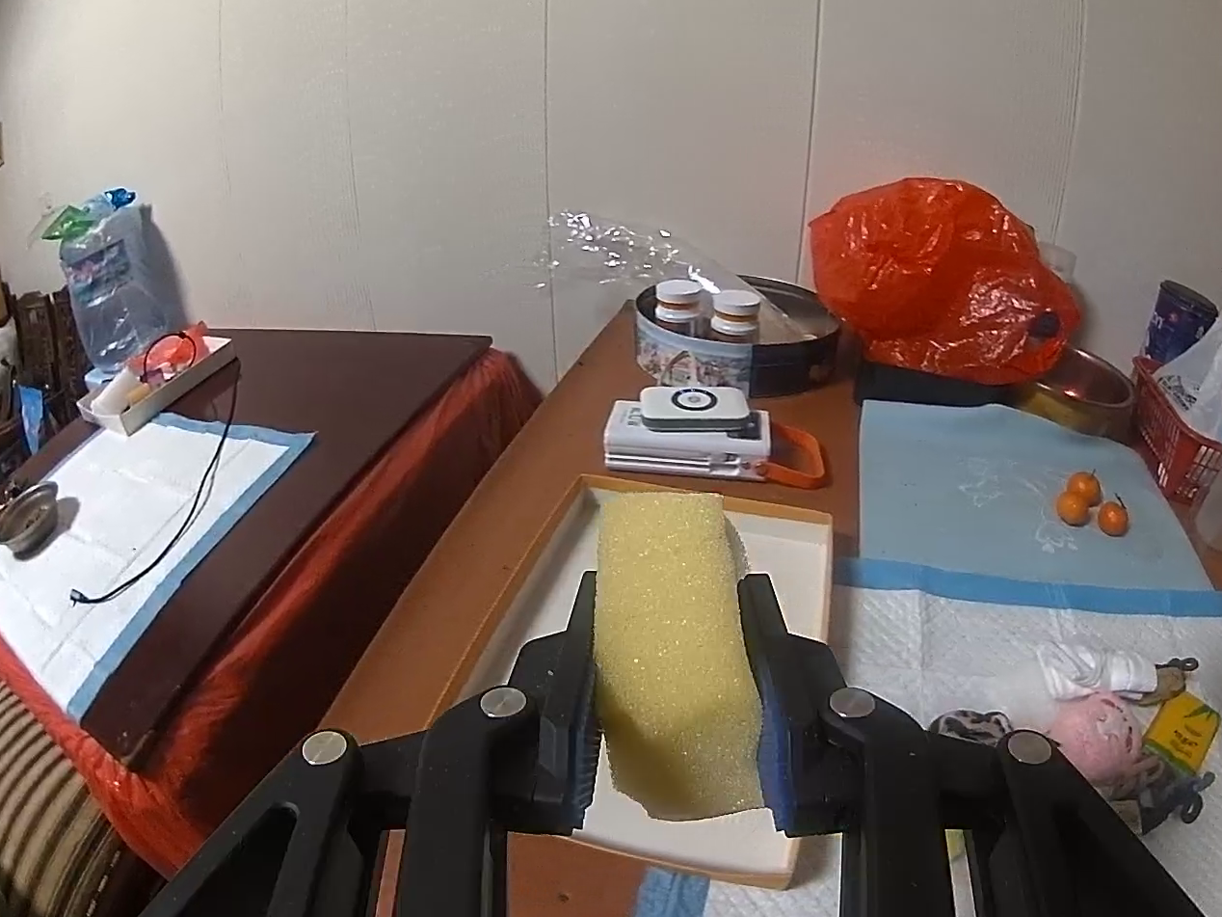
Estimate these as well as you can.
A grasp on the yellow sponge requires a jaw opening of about 2.4 centimeters.
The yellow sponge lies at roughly 9.1 centimeters from the camera.
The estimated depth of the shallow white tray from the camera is 45.9 centimeters.
